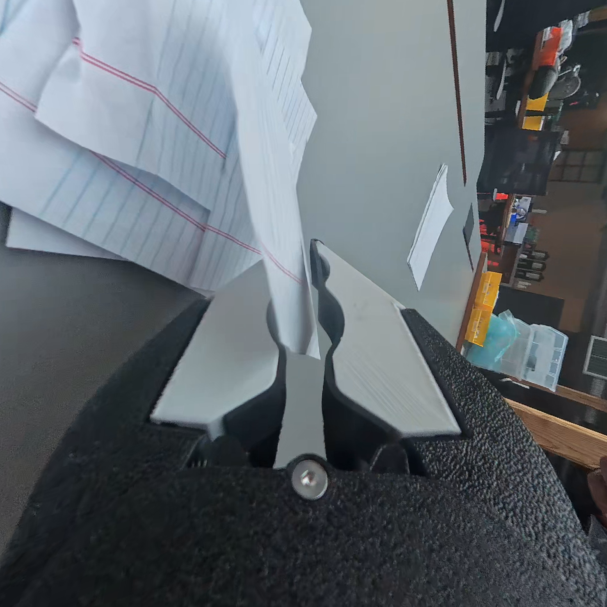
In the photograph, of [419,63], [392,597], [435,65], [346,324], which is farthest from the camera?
[435,65]

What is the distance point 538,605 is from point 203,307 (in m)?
0.09

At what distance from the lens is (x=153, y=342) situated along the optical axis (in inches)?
3.30

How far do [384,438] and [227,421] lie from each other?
32 mm

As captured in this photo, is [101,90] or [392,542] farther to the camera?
[101,90]

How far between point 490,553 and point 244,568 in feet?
0.11

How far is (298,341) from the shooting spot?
0.336ft

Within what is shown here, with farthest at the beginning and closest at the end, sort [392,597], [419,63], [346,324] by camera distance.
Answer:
[419,63]
[346,324]
[392,597]

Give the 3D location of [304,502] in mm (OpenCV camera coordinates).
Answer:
(0, 31, 52)

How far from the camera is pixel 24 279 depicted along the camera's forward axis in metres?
0.10

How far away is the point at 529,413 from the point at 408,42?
7.340ft

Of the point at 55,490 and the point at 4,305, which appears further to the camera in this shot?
the point at 4,305

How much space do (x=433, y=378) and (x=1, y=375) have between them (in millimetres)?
131

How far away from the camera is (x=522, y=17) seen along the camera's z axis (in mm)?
1468

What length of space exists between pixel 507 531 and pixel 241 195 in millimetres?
158

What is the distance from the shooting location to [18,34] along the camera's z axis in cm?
7.7

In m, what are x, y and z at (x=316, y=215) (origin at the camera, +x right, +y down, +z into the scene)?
(0.010, -0.068, 0.231)

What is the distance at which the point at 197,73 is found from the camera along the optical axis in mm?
120

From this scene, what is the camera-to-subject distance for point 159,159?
113 millimetres

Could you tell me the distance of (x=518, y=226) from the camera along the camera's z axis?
4799 millimetres

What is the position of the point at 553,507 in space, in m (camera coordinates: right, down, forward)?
(0.041, 0.033, 0.056)

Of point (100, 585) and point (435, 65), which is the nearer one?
point (100, 585)

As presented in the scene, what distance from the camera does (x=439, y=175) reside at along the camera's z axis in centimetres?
49.2
